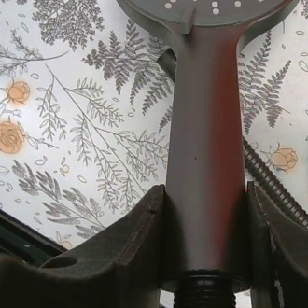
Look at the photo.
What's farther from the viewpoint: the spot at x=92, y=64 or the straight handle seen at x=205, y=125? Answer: The spot at x=92, y=64.
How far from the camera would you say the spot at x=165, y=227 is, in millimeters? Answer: 132mm.
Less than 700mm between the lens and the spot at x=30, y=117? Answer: Yes.
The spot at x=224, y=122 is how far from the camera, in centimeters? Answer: 15.0cm.
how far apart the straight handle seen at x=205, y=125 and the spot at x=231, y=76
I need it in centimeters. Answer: 3.6cm.
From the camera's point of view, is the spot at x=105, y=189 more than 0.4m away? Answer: No.
